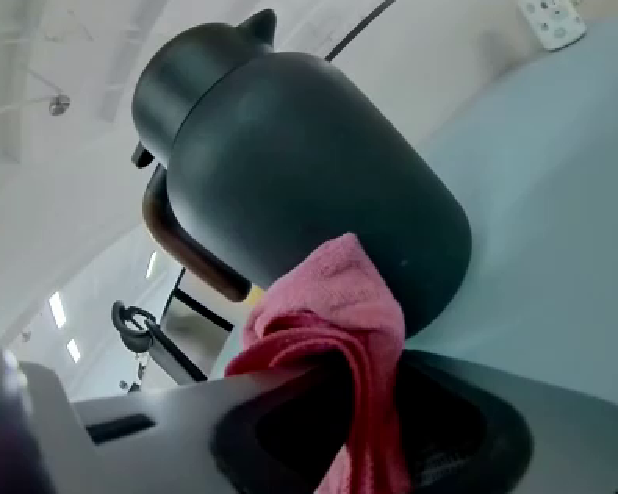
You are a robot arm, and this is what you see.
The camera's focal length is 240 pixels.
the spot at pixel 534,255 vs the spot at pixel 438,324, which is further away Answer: the spot at pixel 438,324
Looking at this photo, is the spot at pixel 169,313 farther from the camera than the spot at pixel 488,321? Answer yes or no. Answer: yes
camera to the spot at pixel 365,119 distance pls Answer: 9.9cm
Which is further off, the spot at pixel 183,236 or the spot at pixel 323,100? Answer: the spot at pixel 183,236
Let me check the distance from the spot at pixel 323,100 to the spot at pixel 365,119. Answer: 2.3cm
